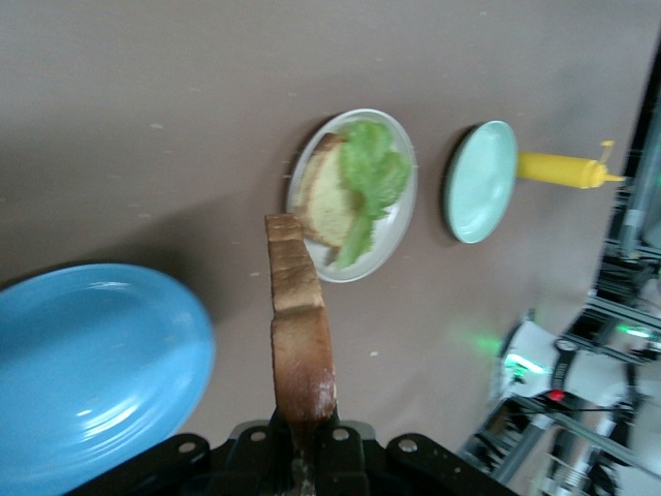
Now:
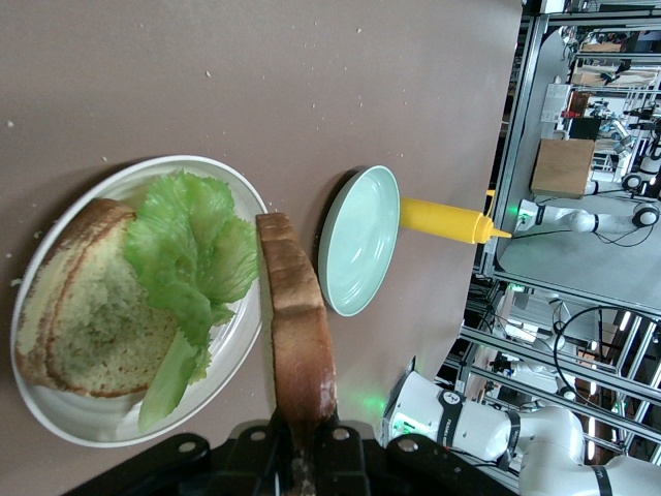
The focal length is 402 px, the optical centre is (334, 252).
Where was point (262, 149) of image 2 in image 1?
[409, 107]
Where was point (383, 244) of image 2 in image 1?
[500, 189]
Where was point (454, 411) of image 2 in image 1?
[570, 357]
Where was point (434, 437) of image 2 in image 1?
[547, 379]
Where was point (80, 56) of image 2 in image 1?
[320, 56]
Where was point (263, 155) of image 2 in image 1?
[409, 111]
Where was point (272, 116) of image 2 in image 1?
[416, 84]
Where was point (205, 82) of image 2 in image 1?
[377, 64]
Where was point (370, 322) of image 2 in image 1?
[487, 260]
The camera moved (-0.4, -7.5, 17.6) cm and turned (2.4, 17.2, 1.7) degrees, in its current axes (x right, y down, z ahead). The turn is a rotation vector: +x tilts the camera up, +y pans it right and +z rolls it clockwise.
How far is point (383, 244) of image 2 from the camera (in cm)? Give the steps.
Match in image 1: (500, 189)
Lens distortion: small
Without the rotation = (500, 189) rotated by (-2.4, -17.2, -1.7) degrees = (369, 207)
Parallax in y = 207 - 244 = -37 px
Pixels from centre = 207 - 252 = -45 px
Depth = (focal length * move down - pixels from centre * move ahead) / parallax = (402 * (-7.5) - (-45) * 17.6) / (-37) = (-3015 - (-792)) / (-37) = -2223 / (-37) = 60.1 cm
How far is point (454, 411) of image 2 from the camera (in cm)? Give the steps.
Match in image 1: (570, 357)
Lens distortion: small
Without the rotation = (570, 357) rotated by (-2.4, -17.2, -1.7) degrees = (433, 357)
Parallax in y = 357 - 411 = -54 px
Pixels from centre = 357 - 252 = 105 px
Depth = (focal length * move down - pixels from centre * move ahead) / parallax = (402 * (-7.5) - 105 * 17.6) / (-54) = (-3015 - 1848) / (-54) = -4863 / (-54) = 90.1 cm
